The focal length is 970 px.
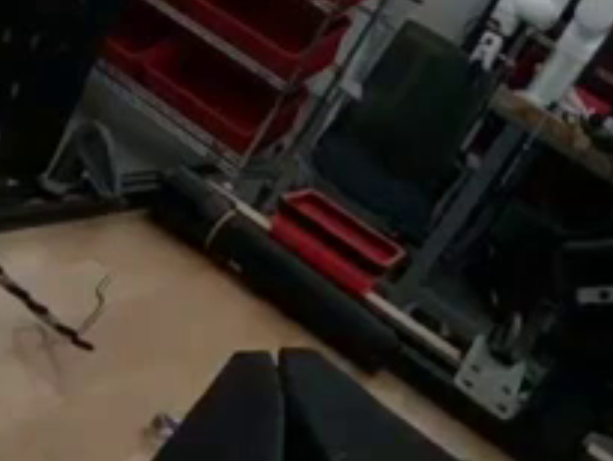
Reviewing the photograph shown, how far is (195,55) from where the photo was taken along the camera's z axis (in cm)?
390.2

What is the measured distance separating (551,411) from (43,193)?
1.357 ft

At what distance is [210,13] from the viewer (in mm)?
3804

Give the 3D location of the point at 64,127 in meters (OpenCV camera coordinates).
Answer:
(-0.165, -0.070, 0.639)

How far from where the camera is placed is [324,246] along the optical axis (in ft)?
2.904

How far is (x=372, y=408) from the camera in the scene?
0.291 ft

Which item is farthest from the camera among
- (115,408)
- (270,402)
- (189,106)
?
(189,106)

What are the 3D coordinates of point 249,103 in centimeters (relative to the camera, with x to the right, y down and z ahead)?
(-23.9, -50.7, 387.4)

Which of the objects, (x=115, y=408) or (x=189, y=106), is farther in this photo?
(x=189, y=106)

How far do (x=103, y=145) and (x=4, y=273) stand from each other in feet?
0.789

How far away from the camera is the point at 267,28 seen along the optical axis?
383.5 centimetres

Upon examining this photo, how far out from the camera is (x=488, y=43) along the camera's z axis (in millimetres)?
2830

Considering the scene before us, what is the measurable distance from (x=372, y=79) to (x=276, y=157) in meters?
0.486

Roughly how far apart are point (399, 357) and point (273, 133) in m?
3.175

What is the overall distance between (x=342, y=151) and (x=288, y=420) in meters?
3.845

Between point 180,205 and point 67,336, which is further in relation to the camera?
point 180,205

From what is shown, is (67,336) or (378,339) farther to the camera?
(378,339)

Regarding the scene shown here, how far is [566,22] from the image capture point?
275.4 centimetres

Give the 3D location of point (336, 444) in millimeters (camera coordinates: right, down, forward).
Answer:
(2, 18, 80)

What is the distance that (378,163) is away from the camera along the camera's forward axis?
3848 millimetres

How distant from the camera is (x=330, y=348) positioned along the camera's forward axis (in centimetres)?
73.8

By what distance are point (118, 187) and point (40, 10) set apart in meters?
0.194

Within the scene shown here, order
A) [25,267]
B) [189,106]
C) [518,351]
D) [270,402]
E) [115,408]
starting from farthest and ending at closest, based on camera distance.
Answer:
[189,106]
[518,351]
[25,267]
[115,408]
[270,402]
